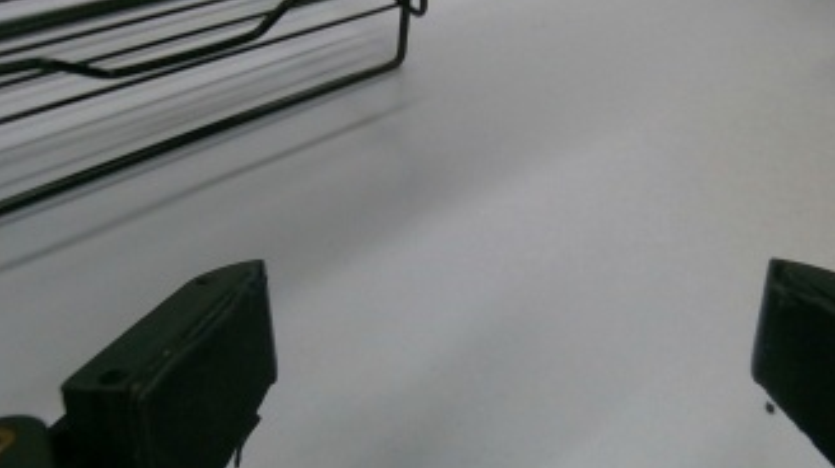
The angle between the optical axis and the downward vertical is 40 degrees.
